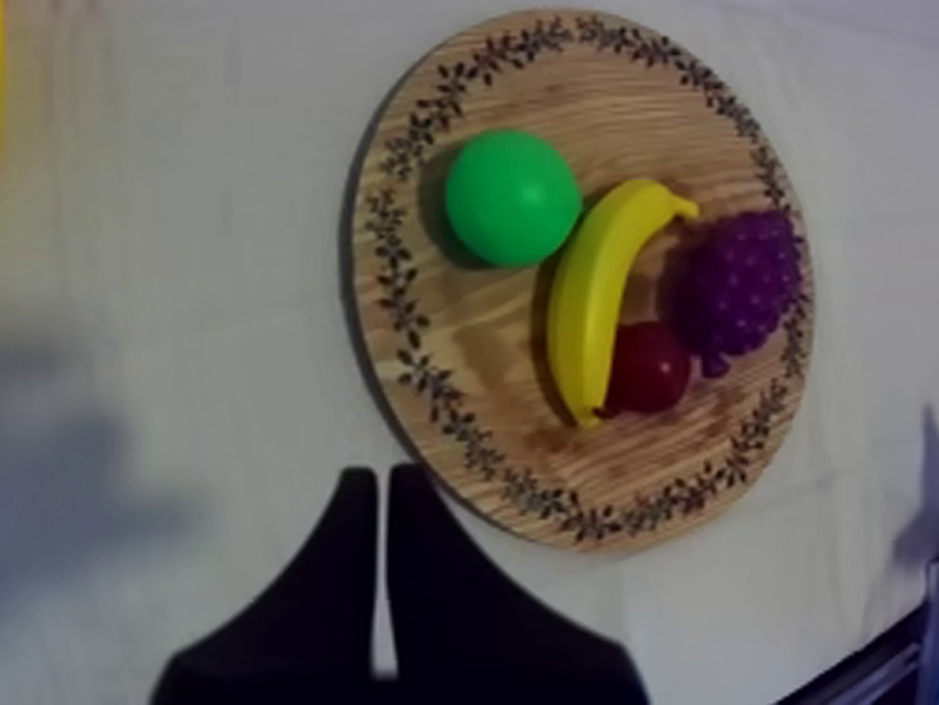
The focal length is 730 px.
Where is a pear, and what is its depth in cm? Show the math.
Pixel: (512, 195)
Endpoints: (460, 148), (559, 247)
Size in the image = sqrt((559 - 460)^2 + (247 - 148)^2) = 140 px
Actual size: about 6.9 cm
Distance from the camera = focal length * actual size / size in the image = 730 * 6.9 / 140 = 36.0 cm
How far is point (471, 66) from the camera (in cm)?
38.7
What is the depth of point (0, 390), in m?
0.326
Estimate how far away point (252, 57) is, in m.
0.370
